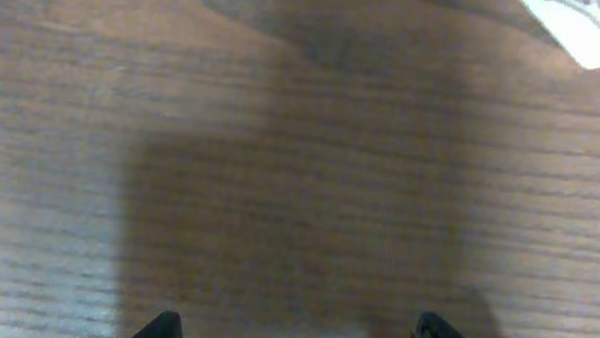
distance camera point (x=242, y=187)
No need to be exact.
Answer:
0.10 m
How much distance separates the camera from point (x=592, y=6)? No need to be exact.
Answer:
0.10 m
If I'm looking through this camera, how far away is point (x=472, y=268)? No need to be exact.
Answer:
0.11 m
